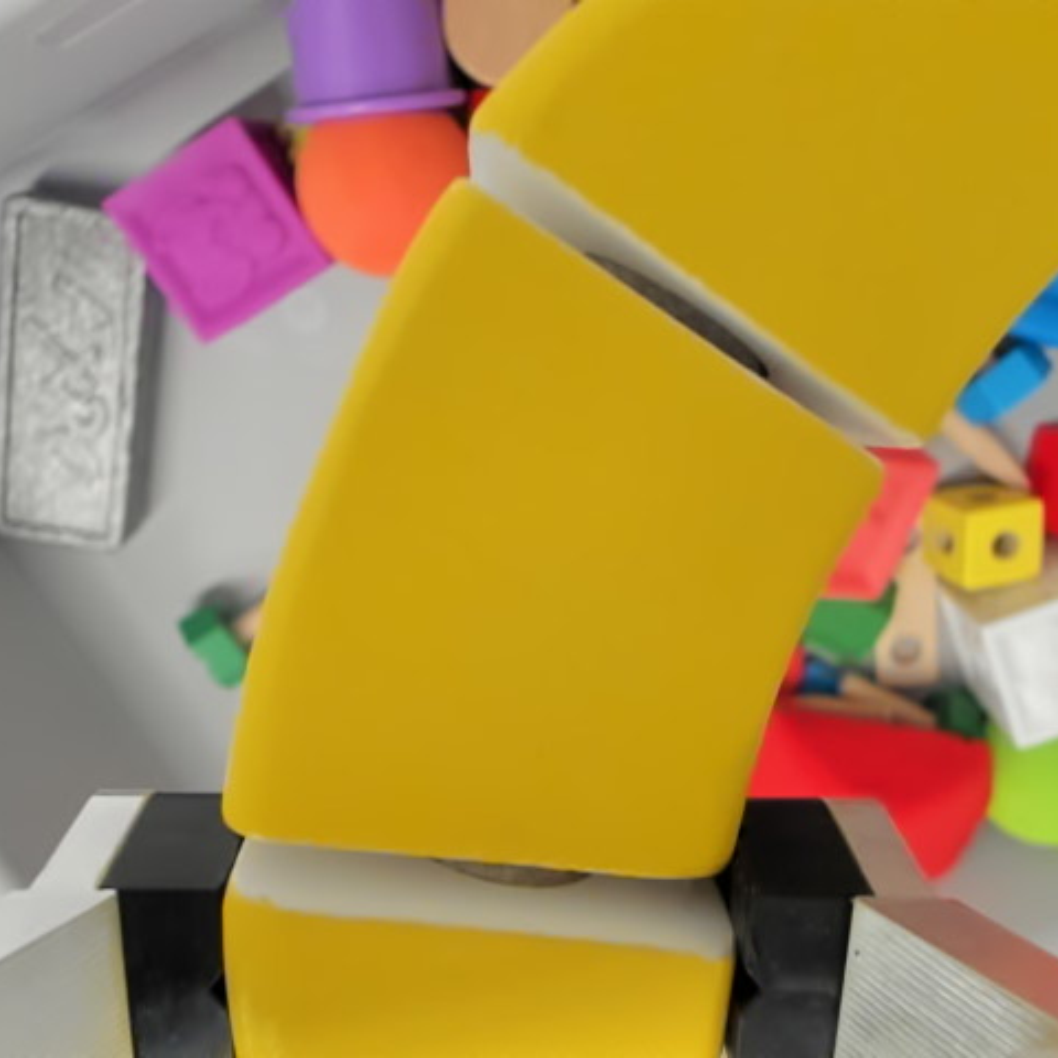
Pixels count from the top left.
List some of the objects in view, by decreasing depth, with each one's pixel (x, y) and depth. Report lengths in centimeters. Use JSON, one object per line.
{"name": "red semicircular block", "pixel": [935, 785], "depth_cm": 42.9}
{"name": "yellow cube bead", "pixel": [975, 536], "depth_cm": 42.8}
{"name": "magenta square block", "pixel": [217, 225], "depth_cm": 37.6}
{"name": "orange ball", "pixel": [369, 186], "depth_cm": 35.2}
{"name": "purple plastic cup", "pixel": [351, 58], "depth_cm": 34.8}
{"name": "yellow cube bead", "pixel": [545, 585], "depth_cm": 8.1}

